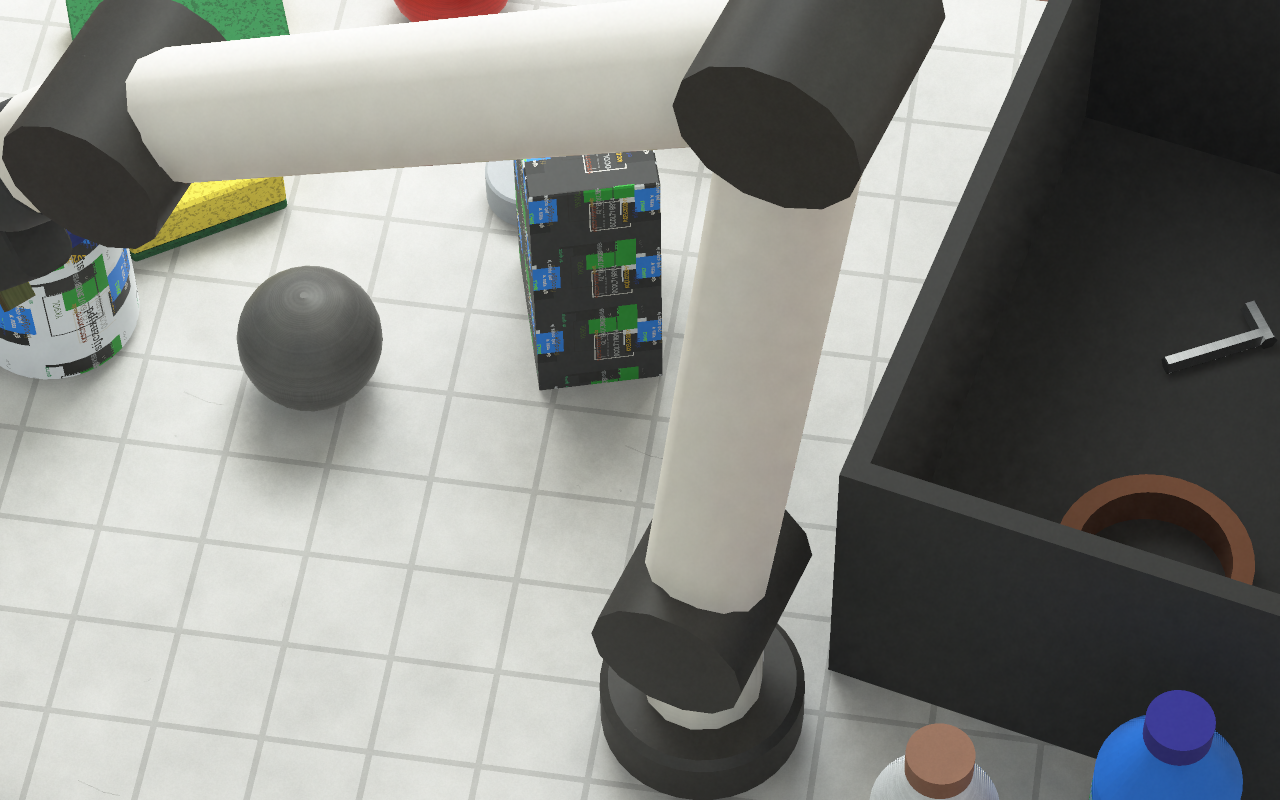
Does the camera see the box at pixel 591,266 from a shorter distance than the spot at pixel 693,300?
no
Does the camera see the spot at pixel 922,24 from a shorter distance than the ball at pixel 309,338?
yes
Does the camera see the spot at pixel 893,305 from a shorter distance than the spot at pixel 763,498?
no
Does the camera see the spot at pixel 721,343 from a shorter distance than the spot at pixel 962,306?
yes
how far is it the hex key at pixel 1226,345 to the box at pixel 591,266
I'd say 0.33 m.
